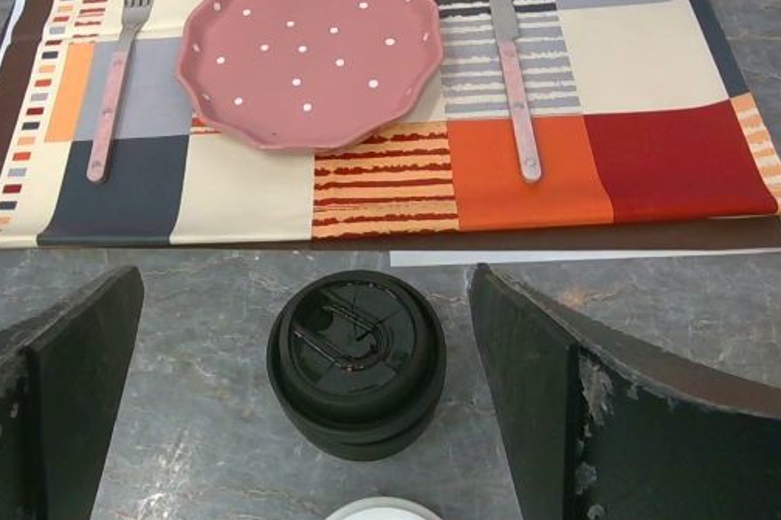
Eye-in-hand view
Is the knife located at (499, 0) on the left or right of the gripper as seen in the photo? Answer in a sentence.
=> To grasp the knife located at (499, 0), the jaws have to slide right.
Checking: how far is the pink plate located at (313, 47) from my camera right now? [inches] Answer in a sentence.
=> Measured from the camera, the pink plate located at (313, 47) is 18.0 inches away.
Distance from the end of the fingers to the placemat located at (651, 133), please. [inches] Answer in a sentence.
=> Right now, the placemat located at (651, 133) is 13.3 inches from the gripper tips.
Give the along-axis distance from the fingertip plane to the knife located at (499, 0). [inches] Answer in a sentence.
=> The axial distance from the jaws to the knife located at (499, 0) is 13.2 inches.
